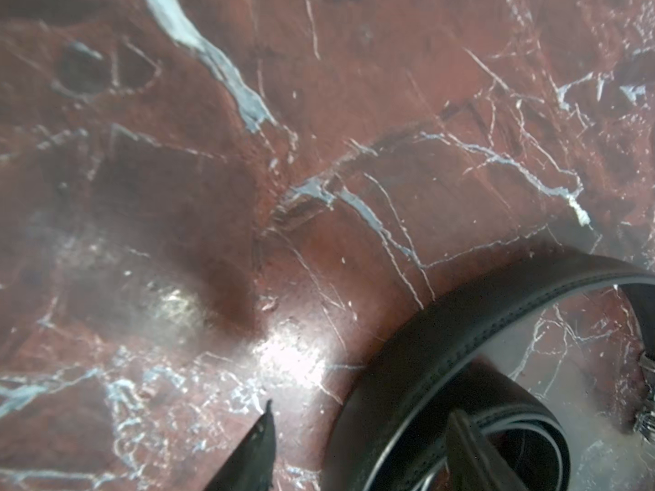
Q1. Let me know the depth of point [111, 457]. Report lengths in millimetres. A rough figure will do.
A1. Approximately 121 mm.

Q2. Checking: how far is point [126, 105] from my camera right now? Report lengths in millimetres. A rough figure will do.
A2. Roughly 96 mm from the viewpoint.

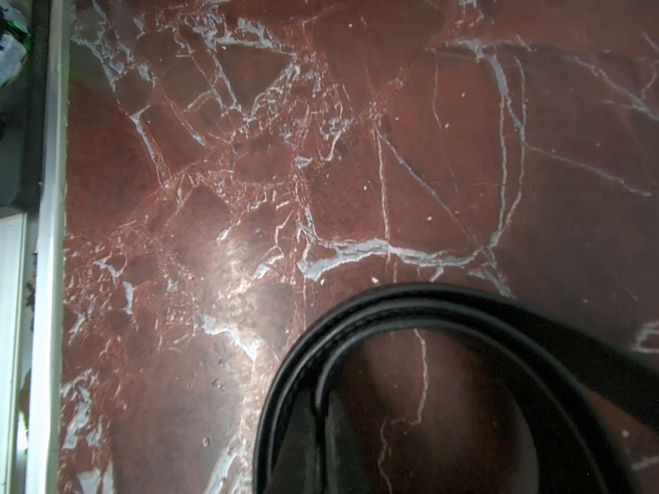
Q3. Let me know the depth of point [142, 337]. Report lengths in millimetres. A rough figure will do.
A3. Approximately 126 mm.

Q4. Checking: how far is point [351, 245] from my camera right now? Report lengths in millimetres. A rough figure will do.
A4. Roughly 129 mm from the viewpoint.

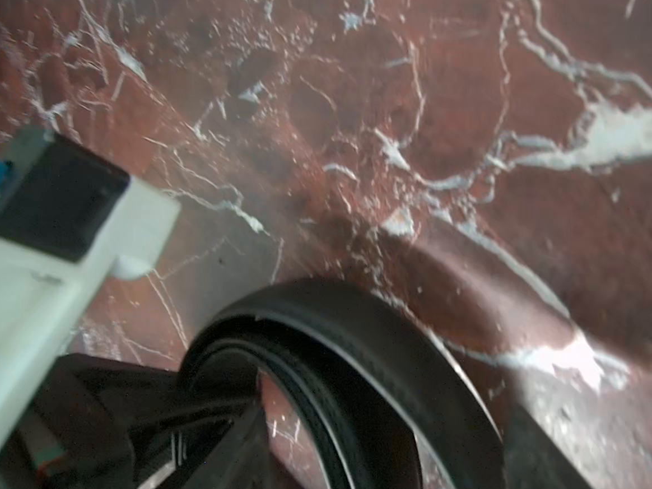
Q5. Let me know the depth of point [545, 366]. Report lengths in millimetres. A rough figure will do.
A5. Approximately 118 mm.

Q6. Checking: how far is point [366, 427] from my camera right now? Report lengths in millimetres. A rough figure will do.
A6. Roughly 134 mm from the viewpoint.

